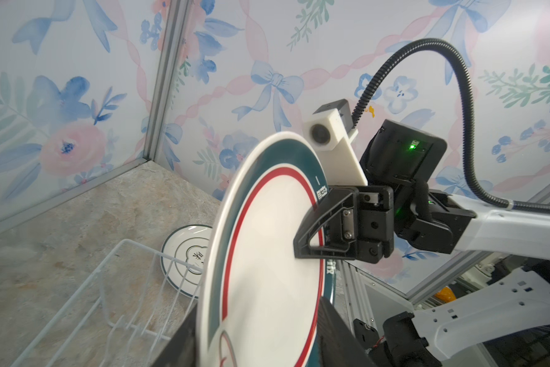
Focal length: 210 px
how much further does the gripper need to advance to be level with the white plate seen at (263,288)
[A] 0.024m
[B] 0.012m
[A]

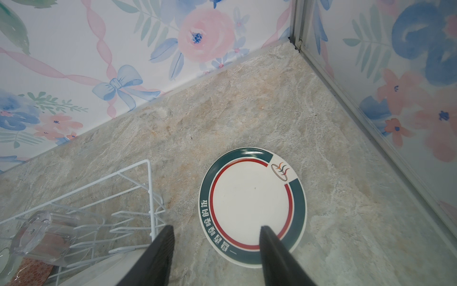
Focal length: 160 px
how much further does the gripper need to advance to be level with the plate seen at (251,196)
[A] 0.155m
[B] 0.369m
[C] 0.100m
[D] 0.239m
[A]

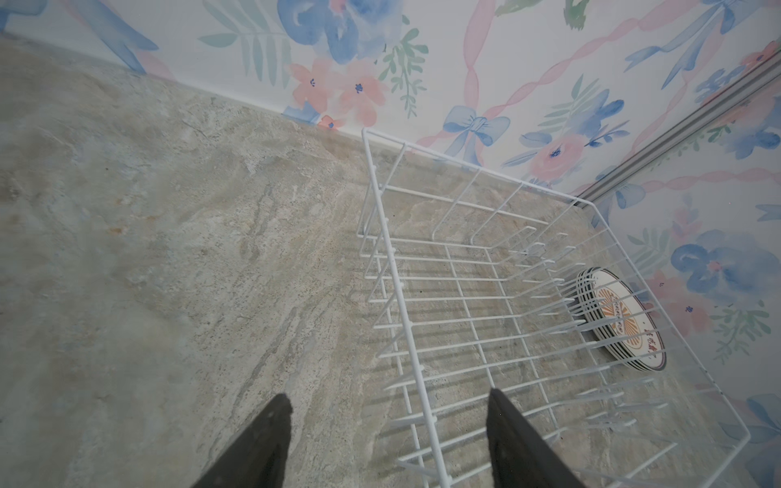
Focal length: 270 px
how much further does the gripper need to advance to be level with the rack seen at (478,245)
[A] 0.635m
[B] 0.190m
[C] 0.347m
[C]

